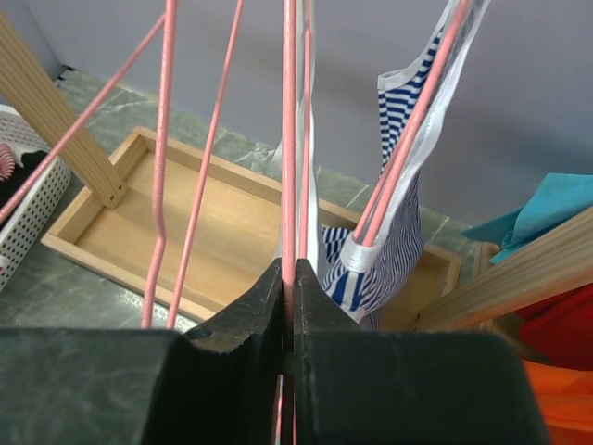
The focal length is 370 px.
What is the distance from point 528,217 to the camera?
0.404 m

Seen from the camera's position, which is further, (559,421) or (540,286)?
(540,286)

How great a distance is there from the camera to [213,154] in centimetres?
65.7

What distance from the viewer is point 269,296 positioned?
10.0cm

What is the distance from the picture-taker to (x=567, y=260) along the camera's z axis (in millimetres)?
244

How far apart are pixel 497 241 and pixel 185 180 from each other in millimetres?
497

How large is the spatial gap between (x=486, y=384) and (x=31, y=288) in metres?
0.659

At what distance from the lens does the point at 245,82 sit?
578mm

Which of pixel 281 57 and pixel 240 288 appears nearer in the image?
pixel 281 57

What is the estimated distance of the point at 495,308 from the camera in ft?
1.054

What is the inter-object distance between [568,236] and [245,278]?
16.40 inches

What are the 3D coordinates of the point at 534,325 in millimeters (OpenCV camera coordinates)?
(250, 114, 390)

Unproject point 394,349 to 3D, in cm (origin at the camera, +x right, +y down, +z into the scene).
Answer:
(0.8, 1.2, 3.3)

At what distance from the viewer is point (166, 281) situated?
54.5 centimetres

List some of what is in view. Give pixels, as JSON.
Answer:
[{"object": "pink hanger wire", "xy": [289, 139]}, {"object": "white fabric", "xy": [312, 185]}]

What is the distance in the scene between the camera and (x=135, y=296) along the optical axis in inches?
21.23

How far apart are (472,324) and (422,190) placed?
0.941ft

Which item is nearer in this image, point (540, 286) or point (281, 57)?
point (540, 286)
